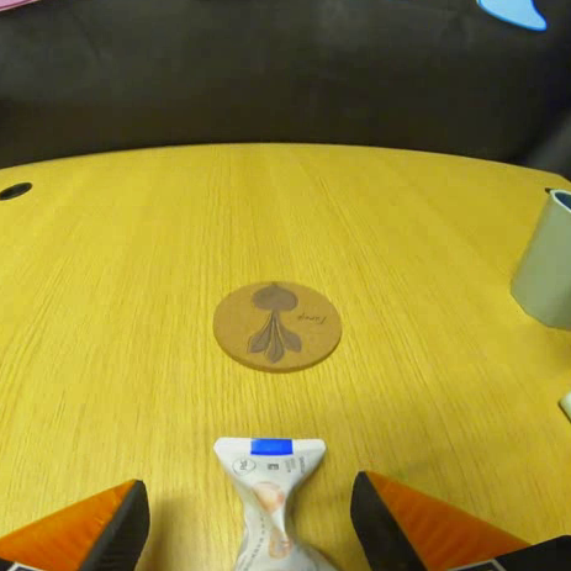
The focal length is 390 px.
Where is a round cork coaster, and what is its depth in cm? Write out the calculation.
Pixel: (275, 318)
Edges: (213, 326), (340, 326)
Size in the image = 340 - 213 = 127 px
Actual size ≈ 8.2 cm
Distance = focal length × actual size / size in the image = 390 × 8.2 / 127 = 25.2 cm
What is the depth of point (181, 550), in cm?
14.8
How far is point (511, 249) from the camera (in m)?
0.341
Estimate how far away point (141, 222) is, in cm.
36.7
